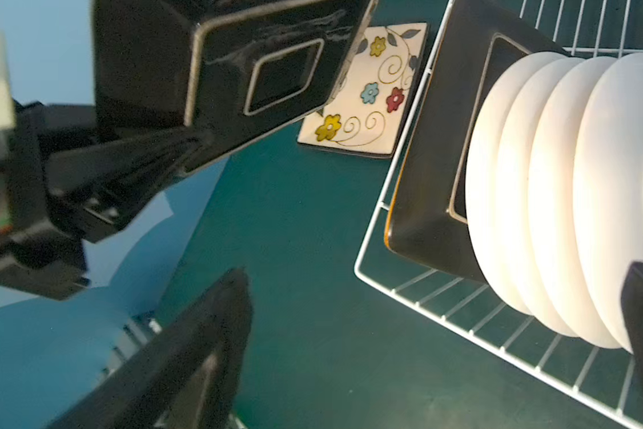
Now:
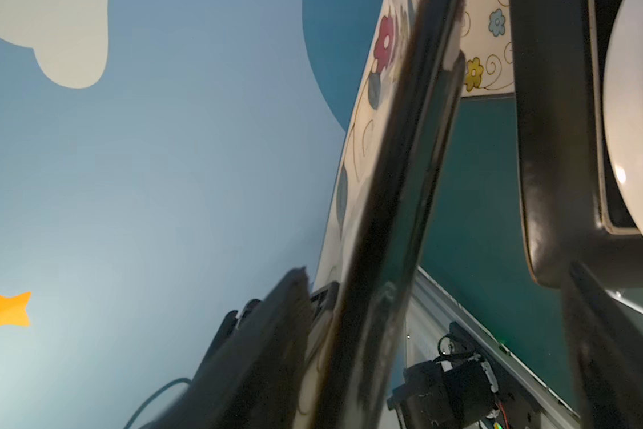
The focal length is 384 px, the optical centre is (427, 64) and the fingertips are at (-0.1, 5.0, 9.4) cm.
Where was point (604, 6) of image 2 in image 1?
[490, 74]
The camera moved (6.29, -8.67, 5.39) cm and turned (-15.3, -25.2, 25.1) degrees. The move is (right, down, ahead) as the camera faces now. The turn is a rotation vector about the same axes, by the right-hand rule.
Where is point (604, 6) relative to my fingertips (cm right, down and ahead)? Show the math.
Same point in image 1: (490, 74)
Lens distortion: small
Without the rotation = (490, 74) rotated by (15.3, 25.2, -25.1) degrees = (665, -116)
Disparity in y = -116 - 6 = -122 px
Pixels from centre = -116 - 64 = -180 px
Depth = (focal length * move down - pixels from centre * move ahead) / disparity = (384 * (-8.67) - (-180) * 5.39) / (-122) = (-3329.28 - (-970.2)) / (-122) = -2359.08 / (-122) = 19.3 cm
Right of the camera ≈ 8.9 cm
Down from the camera ≈ -2.7 cm
Offset = (right, down, depth) - fingertips = (8.9, -2.7, 19.3) - (-0.1, 5.0, 9.4) = (9.0, -7.7, 9.9) cm
Between the fingers? no
